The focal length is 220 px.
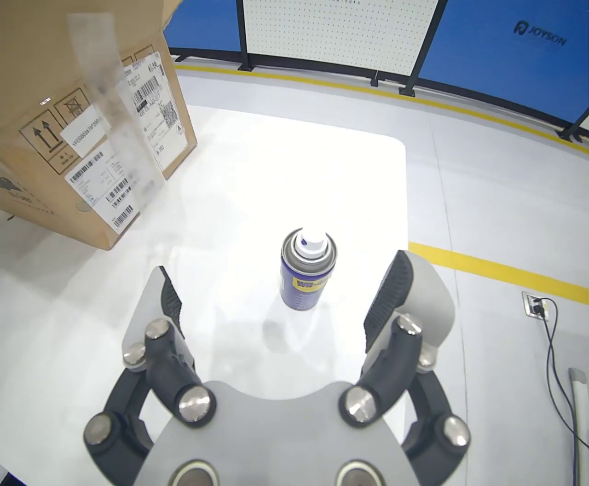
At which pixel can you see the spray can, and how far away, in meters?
(308,273), 0.168 meters

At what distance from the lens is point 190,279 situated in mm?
259

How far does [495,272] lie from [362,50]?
1.928 meters

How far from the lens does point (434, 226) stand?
1.119 metres

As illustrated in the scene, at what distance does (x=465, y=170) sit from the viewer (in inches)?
54.00

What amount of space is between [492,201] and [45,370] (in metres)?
1.807

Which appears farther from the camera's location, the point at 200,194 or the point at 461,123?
the point at 461,123

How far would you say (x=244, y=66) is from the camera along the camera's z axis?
2002 mm

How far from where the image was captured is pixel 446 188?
1.271 metres

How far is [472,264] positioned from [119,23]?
1.347 metres

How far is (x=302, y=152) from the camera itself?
14.71 inches

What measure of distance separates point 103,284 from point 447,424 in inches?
12.82

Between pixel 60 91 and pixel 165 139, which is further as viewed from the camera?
pixel 165 139

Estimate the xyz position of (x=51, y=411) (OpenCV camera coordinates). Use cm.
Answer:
(-22.5, 15.6, 19.1)

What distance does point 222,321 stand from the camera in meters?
0.237

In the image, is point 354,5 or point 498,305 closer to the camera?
point 498,305

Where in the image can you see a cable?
[540,309]

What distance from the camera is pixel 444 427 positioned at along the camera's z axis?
0.062 metres

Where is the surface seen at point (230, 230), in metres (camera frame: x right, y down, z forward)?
(-0.078, -0.017, 0.293)
